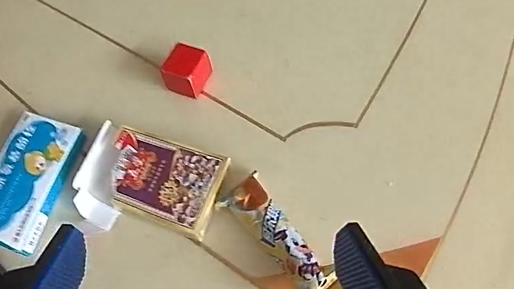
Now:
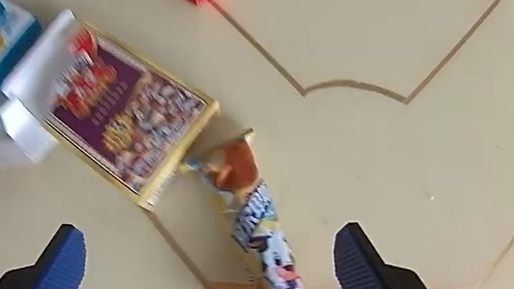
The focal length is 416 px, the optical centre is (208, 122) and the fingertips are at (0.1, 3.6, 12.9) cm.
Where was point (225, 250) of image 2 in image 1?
[259, 252]
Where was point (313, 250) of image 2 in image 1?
[316, 236]
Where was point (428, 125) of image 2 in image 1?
[376, 137]
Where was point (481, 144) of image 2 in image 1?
[417, 139]
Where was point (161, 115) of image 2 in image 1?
[194, 175]
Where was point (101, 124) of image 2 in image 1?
[155, 190]
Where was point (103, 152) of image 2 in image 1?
[162, 208]
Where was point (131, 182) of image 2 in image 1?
[186, 222]
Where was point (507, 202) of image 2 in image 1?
[448, 174]
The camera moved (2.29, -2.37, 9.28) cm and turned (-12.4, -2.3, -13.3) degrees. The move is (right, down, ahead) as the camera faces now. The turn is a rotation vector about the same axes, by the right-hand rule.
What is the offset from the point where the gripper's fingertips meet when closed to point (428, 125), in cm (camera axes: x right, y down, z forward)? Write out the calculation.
Same point in image 1: (376, 137)
Lens distortion: too large to triangulate
Depth ≈ 20.0 cm
Right of the camera ≈ 11.8 cm
Down from the camera ≈ 0.2 cm
Offset = (right, down, depth) - fingertips = (11.8, 0.2, 20.0) - (0.1, 3.6, 12.9) = (11.7, -3.4, 7.1) cm
Between the fingers? no
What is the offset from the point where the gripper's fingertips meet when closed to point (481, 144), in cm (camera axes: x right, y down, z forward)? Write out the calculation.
Same point in image 1: (417, 139)
Lens distortion: too large to triangulate
Depth ≈ 19.3 cm
Right of the camera ≈ 15.1 cm
Down from the camera ≈ 1.2 cm
Offset = (right, down, depth) - fingertips = (15.1, 1.2, 19.3) - (0.1, 3.6, 12.9) = (15.0, -2.4, 6.4) cm
Between the fingers? no
